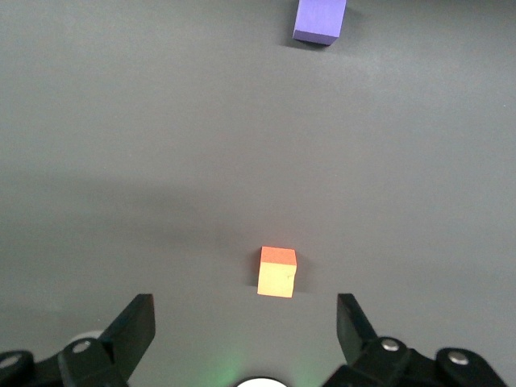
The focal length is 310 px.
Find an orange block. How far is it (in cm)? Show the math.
Location: (278, 264)
Opposite edges: (275, 296), (280, 248)
Apparent size = sqrt((280 - 275)**2 + (296 - 248)**2) = 48 px
True size ~ 8.4 cm
Depth = focal length * true size / apparent size = 310 * 8.4 / 48 = 54.2 cm
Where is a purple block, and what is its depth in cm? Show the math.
Location: (319, 18)
Opposite edges: (297, 15), (341, 23)
Apparent size = sqrt((341 - 297)**2 + (23 - 15)**2) = 45 px
True size ~ 6.0 cm
Depth = focal length * true size / apparent size = 310 * 6.0 / 45 = 41.3 cm
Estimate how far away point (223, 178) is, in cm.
54.4
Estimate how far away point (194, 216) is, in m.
0.565
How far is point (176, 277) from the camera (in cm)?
59.9
